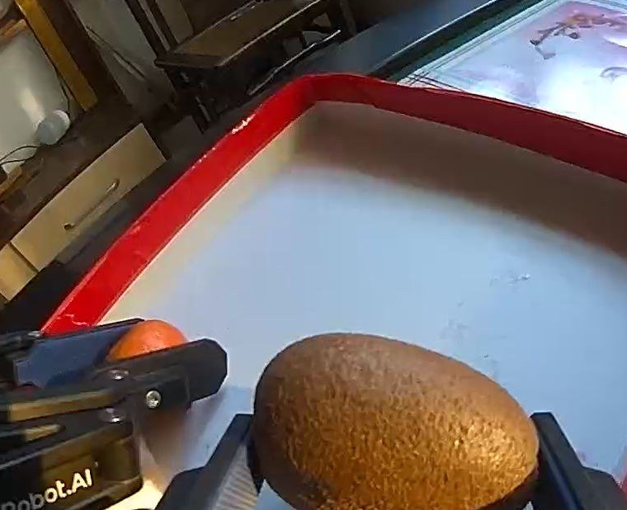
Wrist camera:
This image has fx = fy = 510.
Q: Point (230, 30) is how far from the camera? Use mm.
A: 1318 mm
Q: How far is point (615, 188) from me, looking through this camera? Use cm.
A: 15.1 cm
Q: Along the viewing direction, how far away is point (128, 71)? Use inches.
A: 66.3 in
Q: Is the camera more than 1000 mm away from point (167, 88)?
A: yep
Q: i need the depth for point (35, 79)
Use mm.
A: 1602 mm
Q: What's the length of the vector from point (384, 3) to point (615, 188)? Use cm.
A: 177.6 cm
